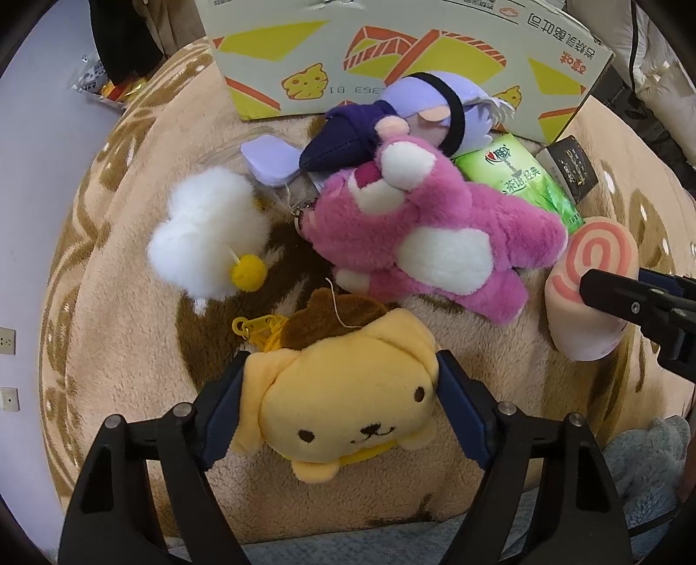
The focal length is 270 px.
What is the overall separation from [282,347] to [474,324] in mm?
102

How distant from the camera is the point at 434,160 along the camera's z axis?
3.35 inches

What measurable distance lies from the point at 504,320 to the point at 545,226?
51mm

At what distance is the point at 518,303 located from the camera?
0.111 meters

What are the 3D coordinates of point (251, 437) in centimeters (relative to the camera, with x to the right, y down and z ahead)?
(-3.7, 6.1, 8.9)

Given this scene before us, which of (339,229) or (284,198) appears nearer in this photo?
(339,229)

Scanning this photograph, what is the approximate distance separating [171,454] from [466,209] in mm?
126

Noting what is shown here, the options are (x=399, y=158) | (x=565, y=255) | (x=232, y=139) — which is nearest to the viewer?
(x=399, y=158)

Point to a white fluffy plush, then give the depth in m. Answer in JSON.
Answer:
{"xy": [205, 235], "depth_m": 0.098}

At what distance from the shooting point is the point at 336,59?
110mm

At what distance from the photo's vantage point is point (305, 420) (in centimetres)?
8.6

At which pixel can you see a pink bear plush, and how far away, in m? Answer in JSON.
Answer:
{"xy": [426, 244], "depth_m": 0.101}

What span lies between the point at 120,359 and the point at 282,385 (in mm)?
135

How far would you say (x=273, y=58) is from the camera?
0.347ft

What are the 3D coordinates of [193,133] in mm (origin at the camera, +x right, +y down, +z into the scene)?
(-117, -116, 160)

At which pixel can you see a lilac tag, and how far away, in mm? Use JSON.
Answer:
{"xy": [270, 161], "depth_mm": 129}

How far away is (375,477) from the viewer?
4.74 inches

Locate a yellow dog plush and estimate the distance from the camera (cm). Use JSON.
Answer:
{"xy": [344, 400], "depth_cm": 8.7}

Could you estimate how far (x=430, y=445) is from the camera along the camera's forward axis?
12.3cm

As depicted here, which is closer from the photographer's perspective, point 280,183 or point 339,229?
point 339,229

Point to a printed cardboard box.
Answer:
(392, 48)

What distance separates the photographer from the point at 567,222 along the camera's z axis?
0.106 meters

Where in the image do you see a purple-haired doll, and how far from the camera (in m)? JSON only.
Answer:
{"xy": [418, 117], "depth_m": 0.096}
